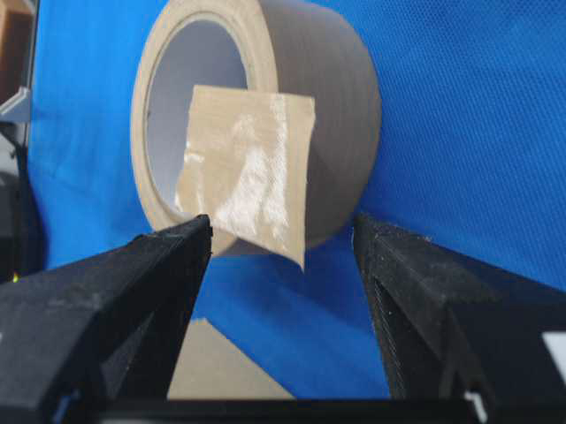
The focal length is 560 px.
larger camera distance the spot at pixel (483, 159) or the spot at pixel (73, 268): The spot at pixel (483, 159).
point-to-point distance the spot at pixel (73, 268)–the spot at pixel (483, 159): 0.129 meters.
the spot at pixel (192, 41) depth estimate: 0.220 meters.
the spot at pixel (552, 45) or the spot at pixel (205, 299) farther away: The spot at pixel (205, 299).
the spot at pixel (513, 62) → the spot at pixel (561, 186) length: 0.040 meters.
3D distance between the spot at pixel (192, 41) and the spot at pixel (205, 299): 0.139 meters.
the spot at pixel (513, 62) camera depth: 0.167 meters.
